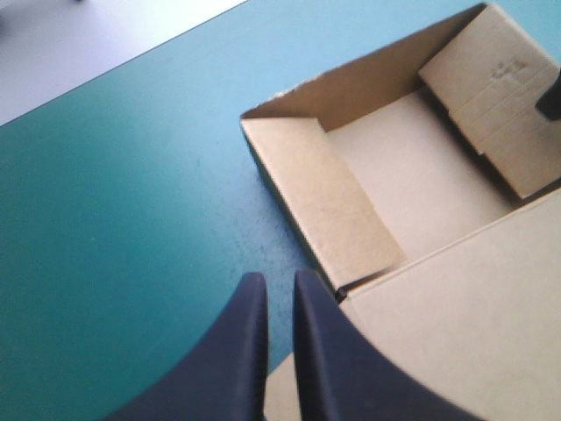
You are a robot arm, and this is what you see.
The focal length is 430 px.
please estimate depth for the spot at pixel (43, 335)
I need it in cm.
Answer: About 43.7 cm from the camera.
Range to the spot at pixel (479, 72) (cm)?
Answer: Approximately 39.7 cm.
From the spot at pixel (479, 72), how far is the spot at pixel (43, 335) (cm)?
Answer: They're about 48.9 cm apart.
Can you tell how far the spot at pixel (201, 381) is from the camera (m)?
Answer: 0.068 m.
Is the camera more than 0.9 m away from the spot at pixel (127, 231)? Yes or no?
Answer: no
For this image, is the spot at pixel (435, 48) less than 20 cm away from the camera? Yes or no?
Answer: no
